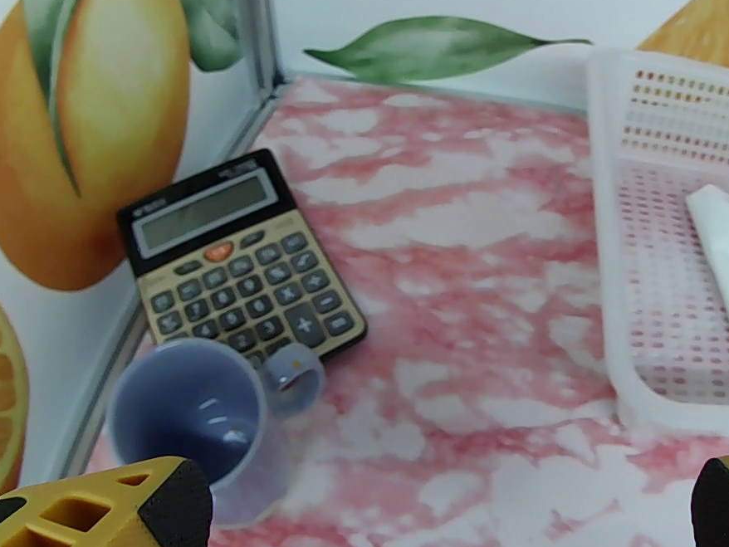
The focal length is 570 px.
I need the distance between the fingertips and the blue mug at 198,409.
0.260 meters
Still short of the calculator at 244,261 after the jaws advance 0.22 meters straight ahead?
yes
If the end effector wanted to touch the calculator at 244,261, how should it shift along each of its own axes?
0.132 meters to the left, 0.121 meters down, 0.281 meters forward
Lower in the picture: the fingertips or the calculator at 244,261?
the fingertips
